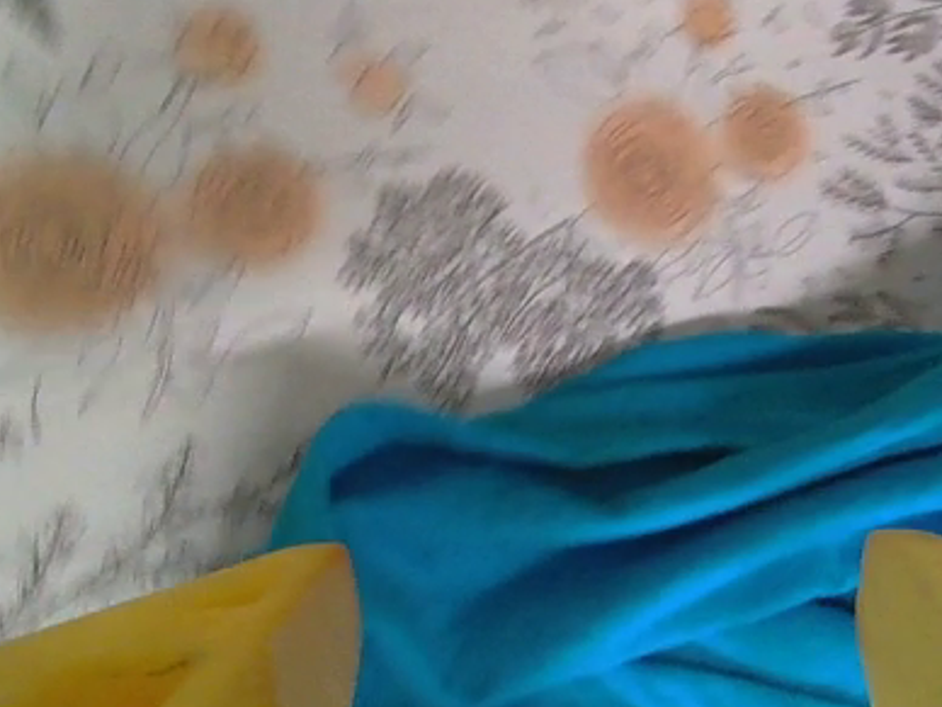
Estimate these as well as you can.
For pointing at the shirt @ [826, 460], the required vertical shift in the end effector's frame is down.
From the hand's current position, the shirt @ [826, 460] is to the right.
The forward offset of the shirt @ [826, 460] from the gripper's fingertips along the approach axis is 4.1 in.
